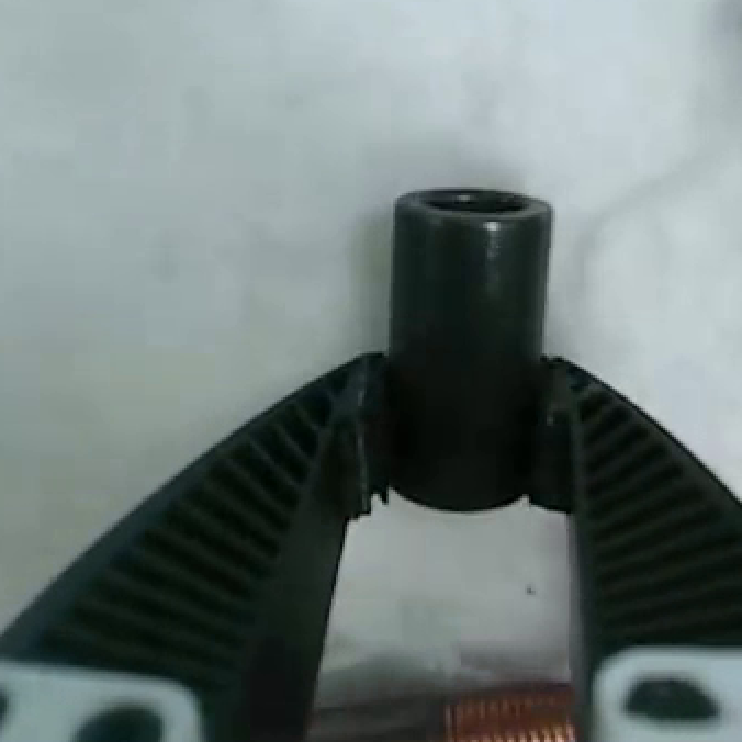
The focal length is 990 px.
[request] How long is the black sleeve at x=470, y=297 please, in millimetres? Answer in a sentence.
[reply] Tip to tip, the black sleeve at x=470, y=297 measures about 41 mm.
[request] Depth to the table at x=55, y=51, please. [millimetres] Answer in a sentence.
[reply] The distance between the lens and the table at x=55, y=51 is 133 mm.
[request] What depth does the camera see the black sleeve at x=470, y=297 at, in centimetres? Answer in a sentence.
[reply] Seen from the camera, the black sleeve at x=470, y=297 lies at a depth of 11.9 cm.
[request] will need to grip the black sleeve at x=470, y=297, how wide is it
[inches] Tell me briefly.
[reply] Width-wise, the black sleeve at x=470, y=297 comes in at 0.8 in.
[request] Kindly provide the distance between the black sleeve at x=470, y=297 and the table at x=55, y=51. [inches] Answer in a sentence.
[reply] Taking depth into account, the black sleeve at x=470, y=297 and the table at x=55, y=51 are 2.6 in apart.
